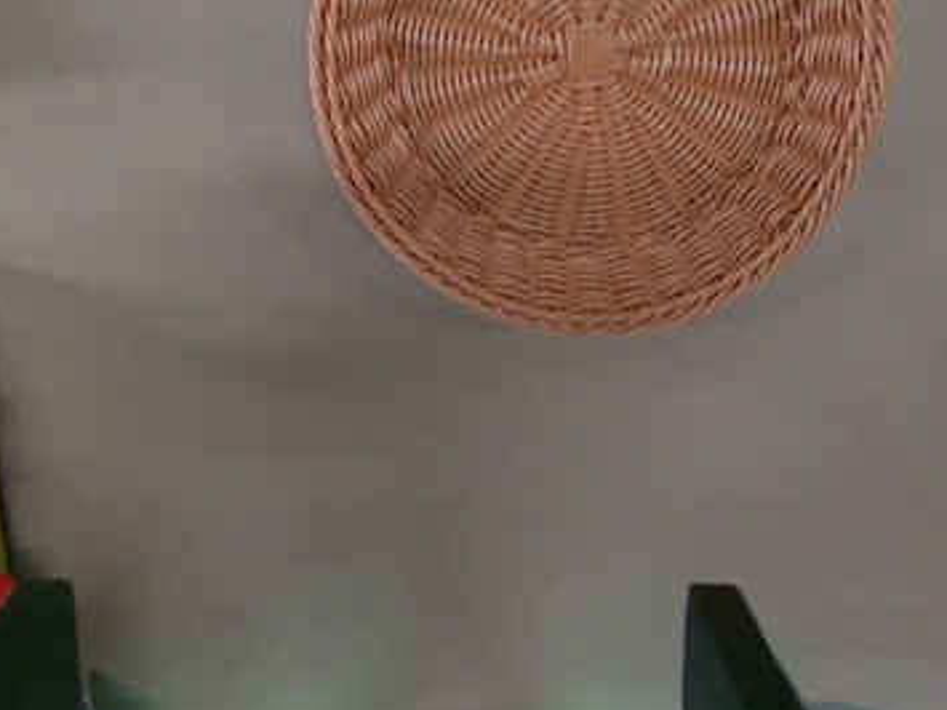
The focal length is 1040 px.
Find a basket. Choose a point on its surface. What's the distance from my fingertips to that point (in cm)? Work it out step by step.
Where the fingertips would meet: pixel (389, 599), depth ~ 16.3 cm
Basket: pixel (604, 6), depth ~ 55.5 cm
Forward = object depth - fingertip depth = 55.5 - 16.3 = 39.2 cm
Right of the fingertips ~ 8.6 cm
Down from the fingertips ~ -19.2 cm
Distance = sqrt(forward**2 + right**2 + down**2) = sqrt(39.2**2 + 8.6**2 + (-19.2)**2) = 44.5 cm
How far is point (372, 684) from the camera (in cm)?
71.4
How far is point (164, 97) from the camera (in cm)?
59.7
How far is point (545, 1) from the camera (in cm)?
55.6
